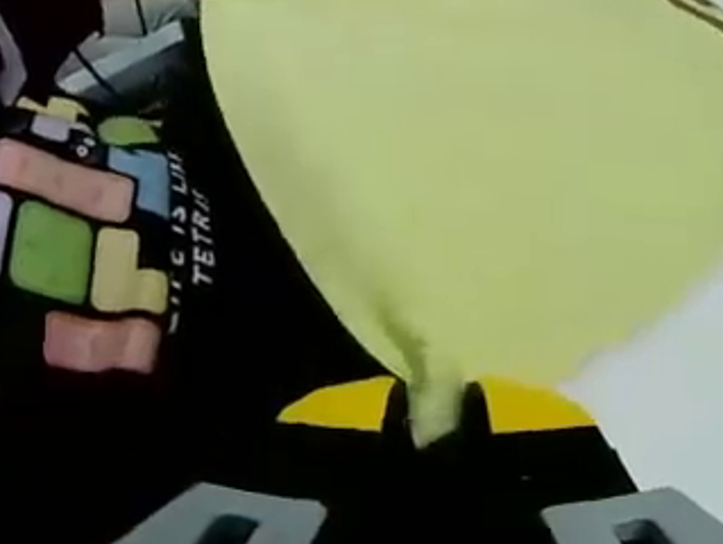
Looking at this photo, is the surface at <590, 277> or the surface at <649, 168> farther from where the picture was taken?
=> That's the surface at <649, 168>.
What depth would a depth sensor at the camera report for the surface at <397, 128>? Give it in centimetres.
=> That's 21.0 cm.
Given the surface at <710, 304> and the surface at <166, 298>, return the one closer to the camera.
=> That's the surface at <710, 304>.
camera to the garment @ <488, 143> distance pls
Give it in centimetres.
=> 20.1 cm, roughly.
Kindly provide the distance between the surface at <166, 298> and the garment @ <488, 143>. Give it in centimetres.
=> Looks like 16.7 cm.
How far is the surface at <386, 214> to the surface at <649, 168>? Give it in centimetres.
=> Roughly 12.1 cm in a straight line.
